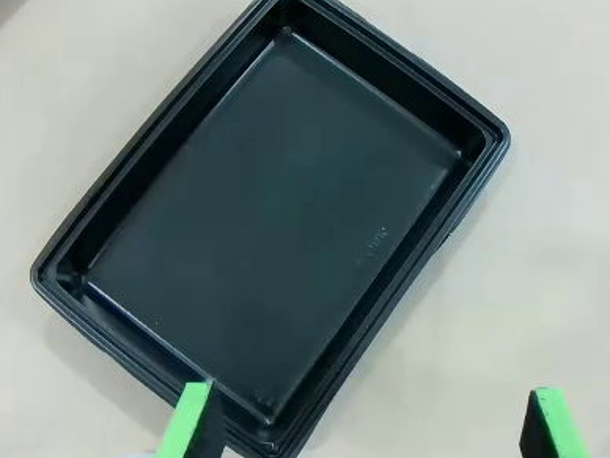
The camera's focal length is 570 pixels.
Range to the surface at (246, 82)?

27.7 centimeters.

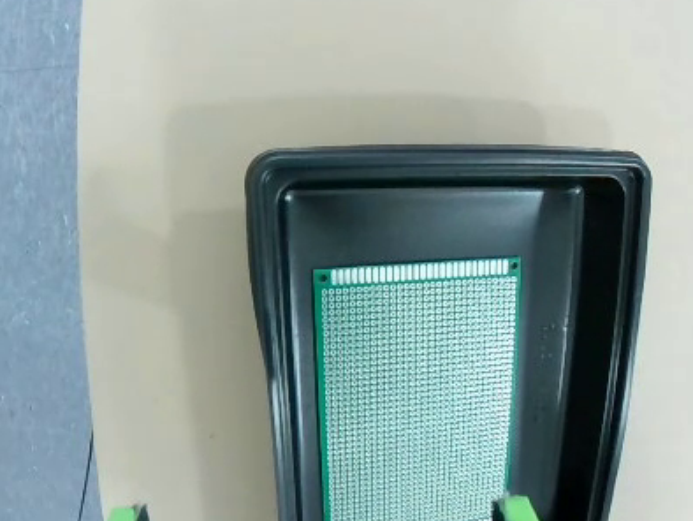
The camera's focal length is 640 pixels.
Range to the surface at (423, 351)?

23.5 centimeters.

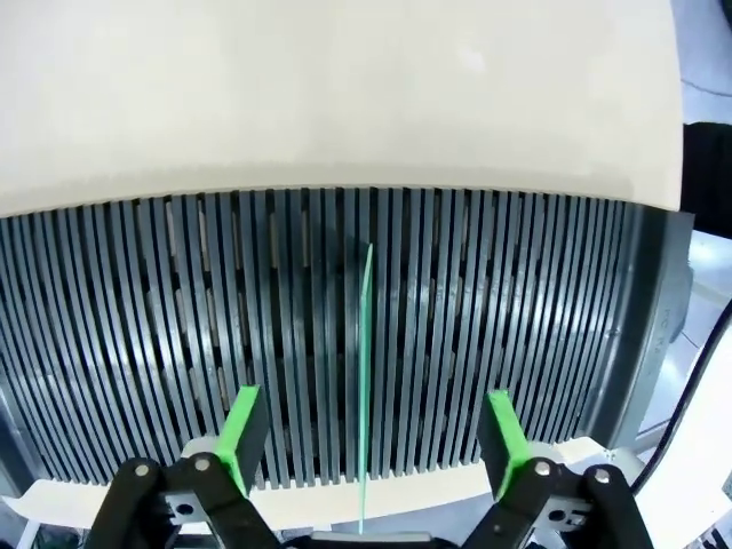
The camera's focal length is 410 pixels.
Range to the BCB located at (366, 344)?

20.4 centimeters.

